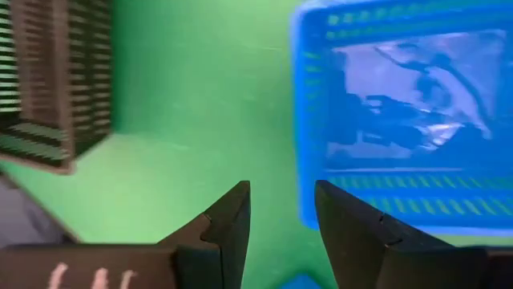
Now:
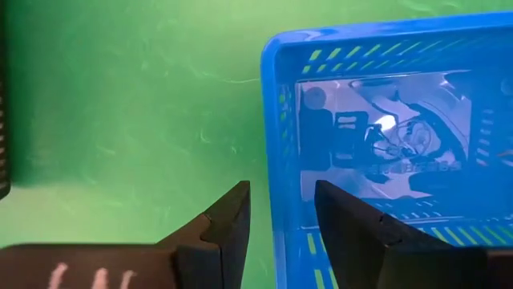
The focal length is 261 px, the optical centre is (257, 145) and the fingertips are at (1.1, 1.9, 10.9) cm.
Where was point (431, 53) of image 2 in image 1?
[451, 13]
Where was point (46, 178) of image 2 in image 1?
[136, 128]
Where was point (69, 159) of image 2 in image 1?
[151, 113]
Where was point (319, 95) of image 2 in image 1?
[345, 60]
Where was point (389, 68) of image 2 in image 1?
[412, 30]
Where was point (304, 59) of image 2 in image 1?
[326, 25]
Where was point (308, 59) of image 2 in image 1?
[328, 24]
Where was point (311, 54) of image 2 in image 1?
[332, 19]
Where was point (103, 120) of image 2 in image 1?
[175, 83]
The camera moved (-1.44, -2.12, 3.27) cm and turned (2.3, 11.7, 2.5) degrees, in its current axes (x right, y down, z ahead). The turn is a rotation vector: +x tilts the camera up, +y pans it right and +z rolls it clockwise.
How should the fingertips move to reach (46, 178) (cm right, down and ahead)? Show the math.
Match in image 1: (136, 128)
Lens distortion: small
Corrected for the turn = (136, 128) rotated by (-2.3, -11.7, -2.5) degrees = (63, 144)
Parallax in y = 144 − 178 = -34 px
Pixels from centre = 144 − 145 = -1 px
Depth = (focal length × move down − pixels from centre × move ahead) ÷ parallax = (261 × (-2.12) − (-1) × 3.27) ÷ (-34) = (-553.32 − (-3.27)) ÷ (-34) = -550.05 ÷ (-34) = 16.2 cm
Right of the camera ≈ -13.3 cm
Down from the camera ≈ 2.1 cm
Offset = (right, down, depth) − fingertips = (-13.3, 2.1, 16.2) − (1.1, 1.9, 10.9) = (-14.4, 0.2, 5.3) cm
Would closing now pinch that exact spot? no
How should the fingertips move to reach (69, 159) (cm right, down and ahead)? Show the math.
Match in image 1: (151, 113)
Lens distortion: small
Corrected for the turn = (151, 113) rotated by (-2.3, -11.7, -2.5) degrees = (82, 127)
Parallax in y = 127 − 159 = -32 px
Pixels from centre = 127 − 145 = -18 px
Depth = (focal length × move down − pixels from centre × move ahead) ÷ parallax = (261 × (-2.12) − (-18) × 3.27) ÷ (-32) = (-553.32 − (-58.86)) ÷ (-32) = -494.46 ÷ (-32) = 15.5 cm
Right of the camera ≈ -11.4 cm
Down from the camera ≈ 0.8 cm
Offset = (right, down, depth) − fingertips = (-11.4, 0.8, 15.5) − (1.1, 1.9, 10.9) = (-12.5, -1.1, 4.6) cm
Would closing now pinch that exact spot? no
